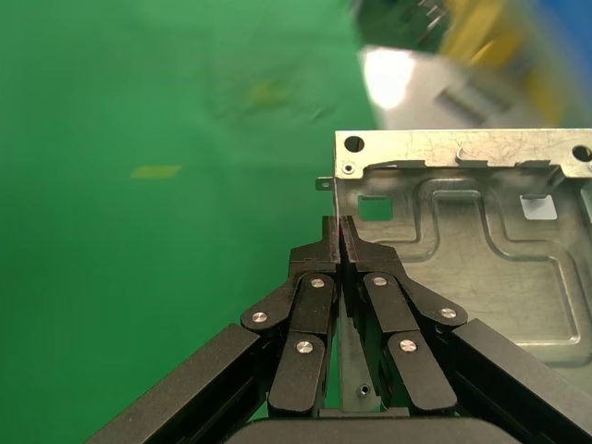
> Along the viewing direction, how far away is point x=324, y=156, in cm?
About 52.8 centimetres
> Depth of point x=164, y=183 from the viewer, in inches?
About 18.5 inches
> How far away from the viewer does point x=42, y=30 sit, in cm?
About 56.3 centimetres
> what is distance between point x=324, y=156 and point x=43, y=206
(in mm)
About 322 millimetres
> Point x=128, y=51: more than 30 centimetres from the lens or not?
Yes
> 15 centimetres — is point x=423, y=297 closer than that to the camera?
Yes
